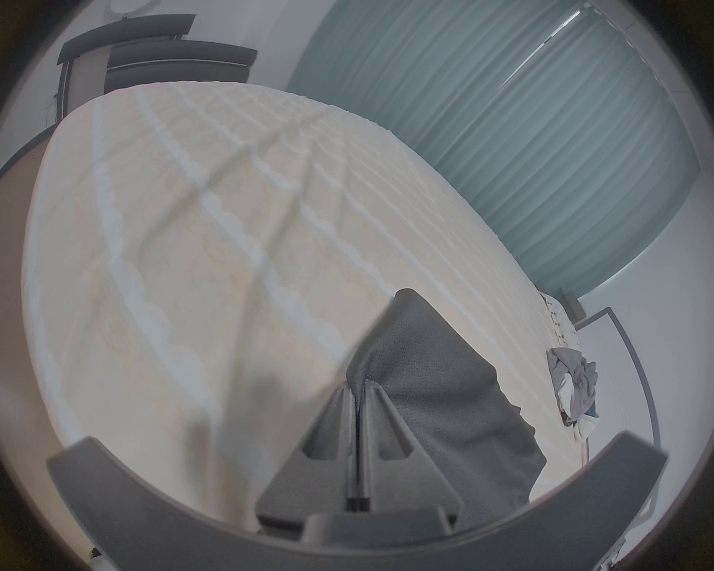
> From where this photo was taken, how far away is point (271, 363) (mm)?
93
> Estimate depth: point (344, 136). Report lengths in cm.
38.1
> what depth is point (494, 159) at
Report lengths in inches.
39.5
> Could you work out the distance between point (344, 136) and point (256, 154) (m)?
0.305
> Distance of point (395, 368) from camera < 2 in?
no
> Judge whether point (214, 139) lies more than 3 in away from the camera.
yes
